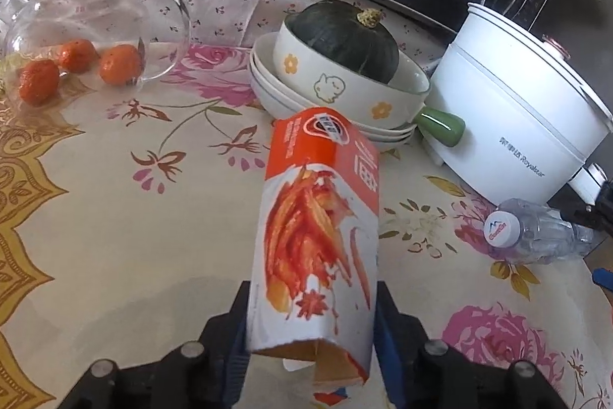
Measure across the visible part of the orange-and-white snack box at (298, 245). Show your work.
Actual size ≈ 4.0 cm
Edge pixels: (256, 242), (377, 251)
Size in the image = sqrt((377 - 256)^2 + (251 - 242)^2) = 121 px
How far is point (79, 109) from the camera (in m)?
0.189
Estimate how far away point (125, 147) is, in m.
0.185
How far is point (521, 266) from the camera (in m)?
0.261
